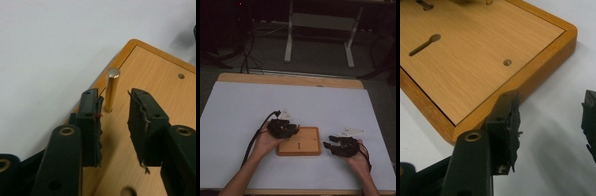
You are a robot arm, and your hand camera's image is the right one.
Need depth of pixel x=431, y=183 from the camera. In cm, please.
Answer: I'd say 6.8 cm.
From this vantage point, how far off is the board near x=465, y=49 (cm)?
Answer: Estimated at 14.9 cm.
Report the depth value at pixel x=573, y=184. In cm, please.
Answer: Around 10.1 cm.
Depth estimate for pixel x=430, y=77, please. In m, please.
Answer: The camera is 0.141 m from pixel x=430, y=77.
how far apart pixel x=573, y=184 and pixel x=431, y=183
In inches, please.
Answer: Best guess: 2.9 in.
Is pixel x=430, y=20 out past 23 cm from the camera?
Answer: No.
